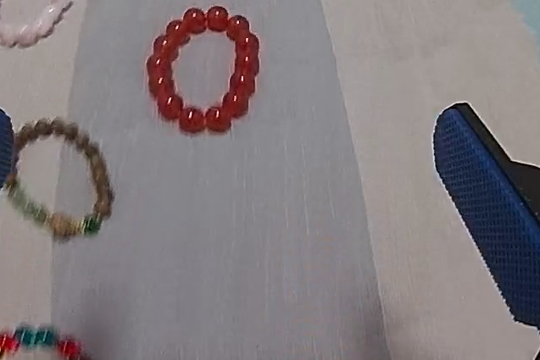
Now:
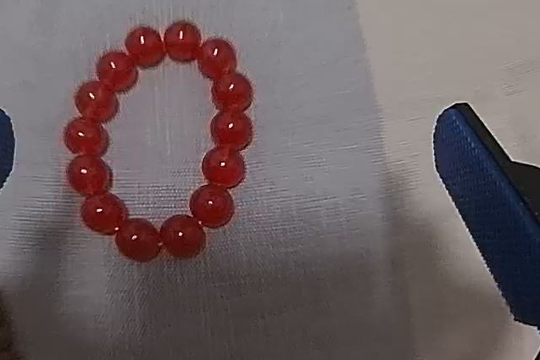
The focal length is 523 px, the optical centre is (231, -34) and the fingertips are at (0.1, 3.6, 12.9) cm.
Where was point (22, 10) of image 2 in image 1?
out of view
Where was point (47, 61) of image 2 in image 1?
[135, 26]
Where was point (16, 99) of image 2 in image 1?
[114, 48]
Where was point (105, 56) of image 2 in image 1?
[171, 23]
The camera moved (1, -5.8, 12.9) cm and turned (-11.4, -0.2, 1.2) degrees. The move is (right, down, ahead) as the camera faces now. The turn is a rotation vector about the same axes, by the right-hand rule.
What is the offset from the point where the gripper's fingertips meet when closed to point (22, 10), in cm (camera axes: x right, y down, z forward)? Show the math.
Match in image 1: out of view, so can't triangulate
Depth ~ 19.3 cm
Right of the camera ~ -8.2 cm
Down from the camera ~ 1.7 cm
From the fingertips = (right, down, depth) - fingertips = (-8.2, 1.7, 19.3) - (0.1, 3.6, 12.9) = (-8.3, -1.9, 6.4) cm
If I closed now, would that point be between the fingertips? no
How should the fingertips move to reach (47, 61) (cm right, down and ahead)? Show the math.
Match in image 1: (135, 26)
Lens distortion: significant, but it mostly cancels in the depth
Without the rotation = (135, 26) rotated by (11.4, 0.2, -1.2) degrees = (137, -76)
Disparity in y = -76 - 61 = -137 px
Pixels from centre = -76 - (-34) = -42 px
Depth = (focal length * move down - pixels from centre * move ahead) / disparity = (523 * (-5.8) - (-42) * 12.9) / (-137) = (-3033.4 - (-541.8)) / (-137) = -2491.6 / (-137) = 18.2 cm
Right of the camera ~ -6.8 cm
Down from the camera ~ 3.5 cm
From the fingertips = (right, down, depth) - fingertips = (-6.8, 3.5, 18.2) - (0.1, 3.6, 12.9) = (-6.9, -0.1, 5.3) cm
If I closed now, would that point be between the fingertips? no
